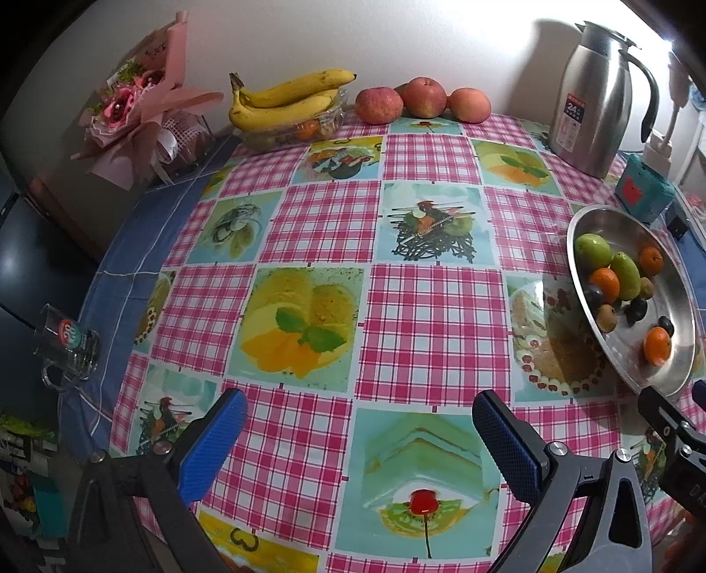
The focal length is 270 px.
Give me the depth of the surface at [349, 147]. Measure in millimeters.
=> Close to 343 millimeters.
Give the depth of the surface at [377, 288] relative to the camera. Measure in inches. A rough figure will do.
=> It's 9 inches away.
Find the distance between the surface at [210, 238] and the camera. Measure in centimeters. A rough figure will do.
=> Roughly 31 centimeters from the viewpoint.
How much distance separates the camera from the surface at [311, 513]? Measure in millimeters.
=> The surface at [311, 513] sits about 157 millimeters away.
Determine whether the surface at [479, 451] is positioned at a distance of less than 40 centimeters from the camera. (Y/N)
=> Y
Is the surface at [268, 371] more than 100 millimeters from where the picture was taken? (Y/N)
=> Y
